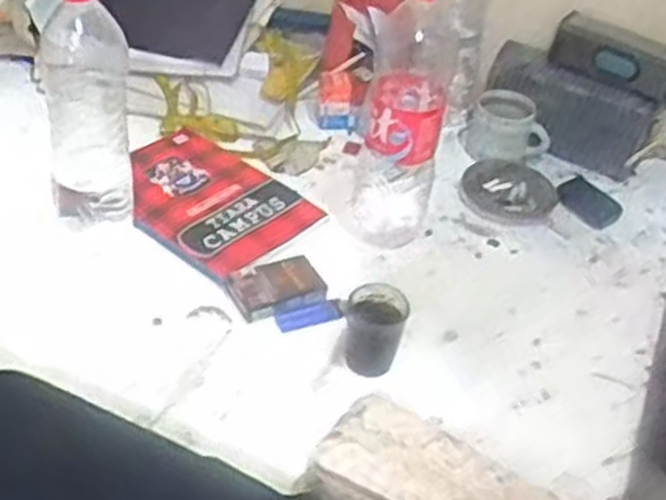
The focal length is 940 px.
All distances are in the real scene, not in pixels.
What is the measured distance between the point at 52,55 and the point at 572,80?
711 mm

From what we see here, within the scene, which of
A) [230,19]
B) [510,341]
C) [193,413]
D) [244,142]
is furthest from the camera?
[230,19]

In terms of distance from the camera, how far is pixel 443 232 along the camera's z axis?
116.9 cm

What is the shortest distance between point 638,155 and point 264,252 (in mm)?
612

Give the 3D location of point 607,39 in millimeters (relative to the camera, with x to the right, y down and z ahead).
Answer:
(365, -281, 1260)

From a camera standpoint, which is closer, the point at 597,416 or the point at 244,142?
the point at 597,416

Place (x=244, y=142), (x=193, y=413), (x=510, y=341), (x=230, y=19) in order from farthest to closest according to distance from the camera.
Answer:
(x=230, y=19) > (x=244, y=142) > (x=510, y=341) > (x=193, y=413)

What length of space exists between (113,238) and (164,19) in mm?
533

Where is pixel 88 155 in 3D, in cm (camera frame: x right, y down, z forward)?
(-26.0, -10.0, 98.4)

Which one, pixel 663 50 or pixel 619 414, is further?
pixel 663 50

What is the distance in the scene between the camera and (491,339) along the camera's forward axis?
40.73 inches

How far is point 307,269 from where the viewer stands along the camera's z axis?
40.39 inches

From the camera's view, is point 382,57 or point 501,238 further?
point 382,57

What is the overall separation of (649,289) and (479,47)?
0.43 meters

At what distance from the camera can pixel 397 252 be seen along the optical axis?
1.13 metres

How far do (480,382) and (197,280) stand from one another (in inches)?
12.65

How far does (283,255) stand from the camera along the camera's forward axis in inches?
42.54

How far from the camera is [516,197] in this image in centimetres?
123.6

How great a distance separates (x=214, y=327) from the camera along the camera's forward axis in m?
1.00

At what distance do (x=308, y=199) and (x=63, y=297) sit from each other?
13.17 inches

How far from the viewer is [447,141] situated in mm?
1348

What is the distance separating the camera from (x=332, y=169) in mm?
1241

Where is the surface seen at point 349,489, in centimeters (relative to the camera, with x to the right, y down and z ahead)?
(1.3, 19.7, 78.8)
